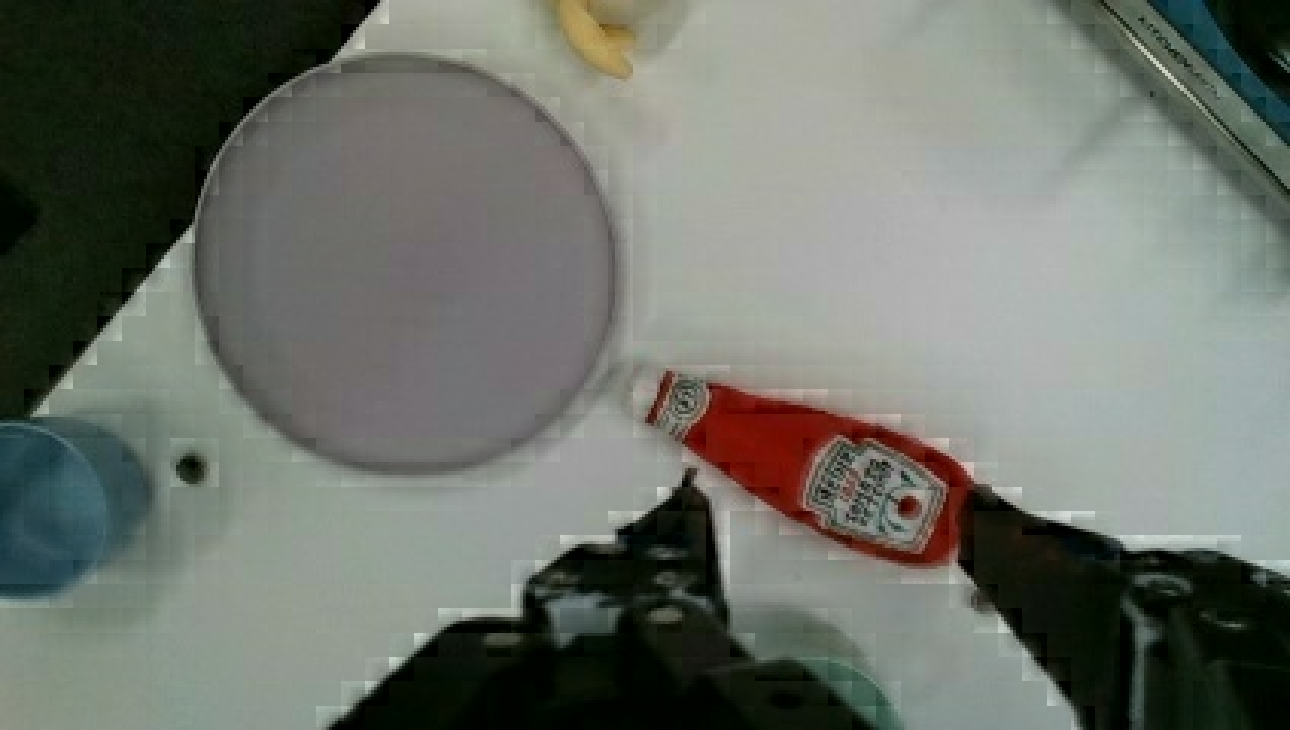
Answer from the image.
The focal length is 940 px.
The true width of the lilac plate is 234 mm.
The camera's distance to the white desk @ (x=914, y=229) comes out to 568 mm.
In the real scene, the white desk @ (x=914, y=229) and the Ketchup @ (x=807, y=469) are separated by 162 mm, point to point.
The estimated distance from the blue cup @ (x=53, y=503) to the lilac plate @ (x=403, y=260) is 243 mm.
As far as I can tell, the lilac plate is 551 mm from the camera.
